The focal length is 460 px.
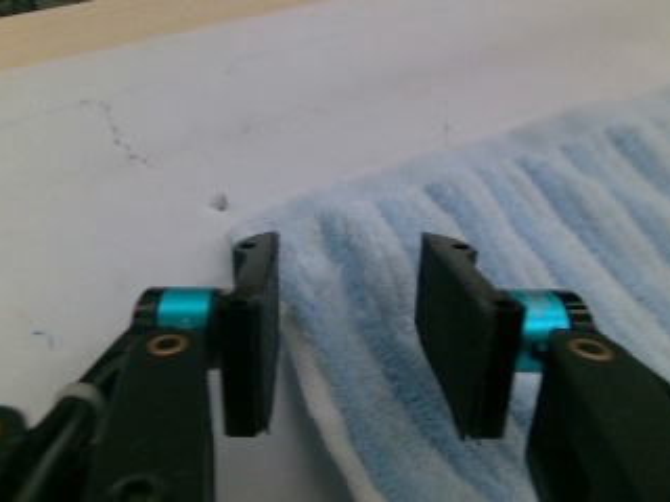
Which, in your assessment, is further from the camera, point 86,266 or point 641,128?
point 641,128

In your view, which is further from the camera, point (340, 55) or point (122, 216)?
point (340, 55)

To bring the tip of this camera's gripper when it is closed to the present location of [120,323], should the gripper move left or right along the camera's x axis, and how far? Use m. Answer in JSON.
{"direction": "left", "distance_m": 0.057}

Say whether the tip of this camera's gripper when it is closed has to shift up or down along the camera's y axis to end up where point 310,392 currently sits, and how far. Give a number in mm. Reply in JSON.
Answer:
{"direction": "down", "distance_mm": 26}

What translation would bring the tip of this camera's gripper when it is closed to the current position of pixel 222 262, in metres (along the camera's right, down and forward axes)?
(-0.034, -0.004, 0.012)

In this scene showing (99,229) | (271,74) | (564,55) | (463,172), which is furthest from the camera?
(564,55)

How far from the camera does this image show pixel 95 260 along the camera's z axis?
0.122 m

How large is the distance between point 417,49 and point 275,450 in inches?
6.44

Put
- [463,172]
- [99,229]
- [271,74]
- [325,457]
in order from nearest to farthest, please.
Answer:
[325,457] → [99,229] → [463,172] → [271,74]

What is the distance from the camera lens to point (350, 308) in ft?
0.400

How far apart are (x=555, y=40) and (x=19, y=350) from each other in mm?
229

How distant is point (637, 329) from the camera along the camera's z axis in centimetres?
12.7

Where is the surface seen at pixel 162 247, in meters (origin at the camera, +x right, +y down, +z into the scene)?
(-0.049, -0.001, 0.127)

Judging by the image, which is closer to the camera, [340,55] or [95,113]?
[95,113]

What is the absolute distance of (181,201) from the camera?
13.6 centimetres

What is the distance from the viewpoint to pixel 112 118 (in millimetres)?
153

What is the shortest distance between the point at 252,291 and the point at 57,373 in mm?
64

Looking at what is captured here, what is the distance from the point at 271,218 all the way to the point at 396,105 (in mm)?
69

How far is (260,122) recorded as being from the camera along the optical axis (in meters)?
0.158

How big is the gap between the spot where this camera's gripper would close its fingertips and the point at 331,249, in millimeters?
19

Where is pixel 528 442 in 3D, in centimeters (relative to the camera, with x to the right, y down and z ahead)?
(3.1, 3.1, 7.5)

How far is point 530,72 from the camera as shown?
0.188 metres

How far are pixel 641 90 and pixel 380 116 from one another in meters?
0.108

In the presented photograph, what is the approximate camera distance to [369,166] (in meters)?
0.151

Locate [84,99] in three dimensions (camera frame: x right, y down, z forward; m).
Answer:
(-0.090, -0.055, 0.157)

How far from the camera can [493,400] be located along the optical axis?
7.6 centimetres

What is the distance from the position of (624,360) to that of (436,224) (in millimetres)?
76
